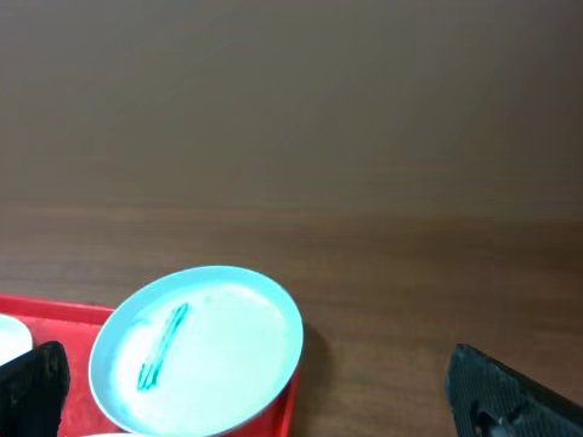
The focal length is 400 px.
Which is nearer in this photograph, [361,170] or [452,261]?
[452,261]

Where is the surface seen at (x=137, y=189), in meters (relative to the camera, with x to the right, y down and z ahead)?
(-0.263, -0.049, 0.653)

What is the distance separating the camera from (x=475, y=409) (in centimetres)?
8.6

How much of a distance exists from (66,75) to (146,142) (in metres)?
0.158

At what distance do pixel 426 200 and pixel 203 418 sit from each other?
17.66 inches

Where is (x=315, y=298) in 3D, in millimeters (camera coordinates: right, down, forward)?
(25, 88, 440)

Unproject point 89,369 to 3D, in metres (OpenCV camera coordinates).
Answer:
(-0.166, 0.125, 0.310)

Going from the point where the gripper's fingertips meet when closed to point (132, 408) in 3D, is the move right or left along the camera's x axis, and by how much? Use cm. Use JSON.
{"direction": "left", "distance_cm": 11.6}

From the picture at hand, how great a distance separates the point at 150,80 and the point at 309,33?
0.794 ft

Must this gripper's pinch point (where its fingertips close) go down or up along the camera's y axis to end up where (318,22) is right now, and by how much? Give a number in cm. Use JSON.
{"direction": "up", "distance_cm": 29.0}

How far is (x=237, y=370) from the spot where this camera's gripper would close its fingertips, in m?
0.254

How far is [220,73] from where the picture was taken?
555 millimetres

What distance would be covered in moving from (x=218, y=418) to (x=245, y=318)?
100mm

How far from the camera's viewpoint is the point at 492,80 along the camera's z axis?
0.526 metres

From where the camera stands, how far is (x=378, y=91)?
0.545m

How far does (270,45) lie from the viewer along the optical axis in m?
0.532

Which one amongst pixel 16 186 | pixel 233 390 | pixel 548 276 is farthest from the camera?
pixel 16 186

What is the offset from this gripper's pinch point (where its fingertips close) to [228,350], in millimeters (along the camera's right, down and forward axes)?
(-47, 83, 252)

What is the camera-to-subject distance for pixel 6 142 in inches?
25.30

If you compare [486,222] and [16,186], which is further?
[16,186]

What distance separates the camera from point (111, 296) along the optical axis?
446 mm

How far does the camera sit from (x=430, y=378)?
0.338 m

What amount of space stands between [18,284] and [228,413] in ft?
1.151

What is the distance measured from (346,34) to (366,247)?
0.280 meters

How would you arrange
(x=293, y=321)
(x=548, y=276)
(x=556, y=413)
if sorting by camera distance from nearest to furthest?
(x=556, y=413) < (x=293, y=321) < (x=548, y=276)

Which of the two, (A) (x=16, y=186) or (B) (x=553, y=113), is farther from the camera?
(A) (x=16, y=186)

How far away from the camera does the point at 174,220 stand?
63.0 centimetres
